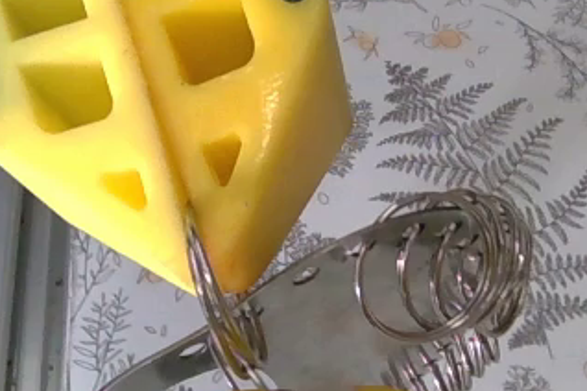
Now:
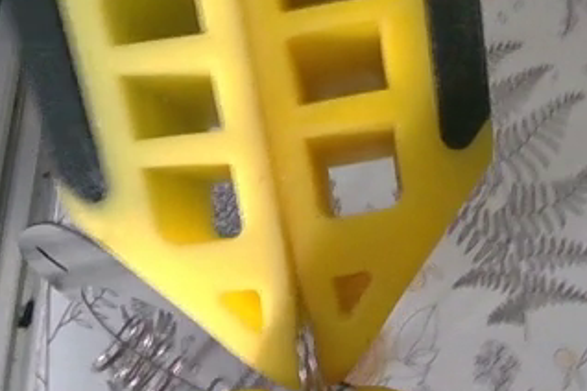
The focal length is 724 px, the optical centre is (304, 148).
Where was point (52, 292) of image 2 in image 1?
[71, 389]
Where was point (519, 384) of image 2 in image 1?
out of view
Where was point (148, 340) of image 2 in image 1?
out of view
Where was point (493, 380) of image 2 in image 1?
out of view
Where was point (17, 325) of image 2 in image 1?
out of view
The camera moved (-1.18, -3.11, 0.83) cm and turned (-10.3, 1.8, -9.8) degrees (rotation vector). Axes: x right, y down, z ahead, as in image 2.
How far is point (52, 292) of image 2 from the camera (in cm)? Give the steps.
Match in image 1: (71, 389)
Lens distortion: small
Without the rotation = (71, 389) rotated by (10.3, -1.8, 9.8) degrees = (29, 210)
Disparity in y = 210 - 292 = -82 px
Pixels from centre = 210 - 148 = 62 px
Depth = (focal length * move down - pixels from centre * move ahead) / disparity = (724 * (-3.11) - 62 * 0.83) / (-82) = (-2251.64 - 51.46) / (-82) = -2303.1 / (-82) = 28.1 cm
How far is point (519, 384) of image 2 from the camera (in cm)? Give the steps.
Match in image 1: out of view, so can't triangulate
Estimated depth ≈ 27.7 cm
